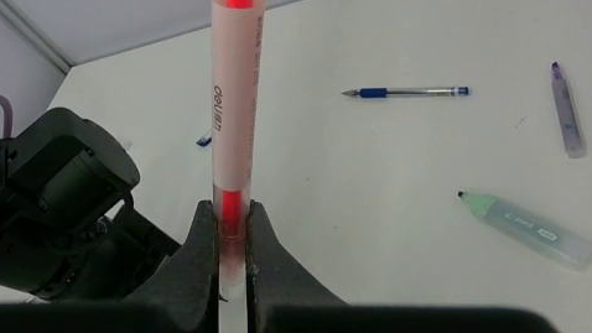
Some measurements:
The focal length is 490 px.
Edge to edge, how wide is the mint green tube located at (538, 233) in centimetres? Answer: The width across the mint green tube located at (538, 233) works out to 2.4 centimetres.
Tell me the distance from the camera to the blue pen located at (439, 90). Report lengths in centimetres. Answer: The blue pen located at (439, 90) is at a depth of 49.4 centimetres.
